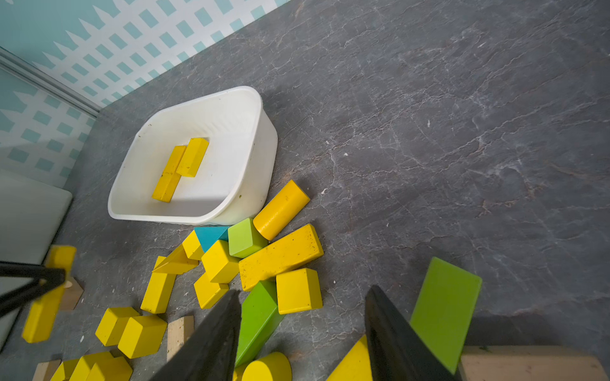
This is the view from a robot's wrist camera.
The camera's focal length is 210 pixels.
> How far does the TCP still need to travel forward to reach the level of the yellow cube near (145, 328)?
8.2 centimeters.
> alignment move for the yellow cylinder near (270, 368)?
Shift it 2.4 centimeters to the left and 10.8 centimeters down.
> To get the yellow cube near (145, 328) straight ahead of the gripper, up or down in its camera view?
Move down in the image.
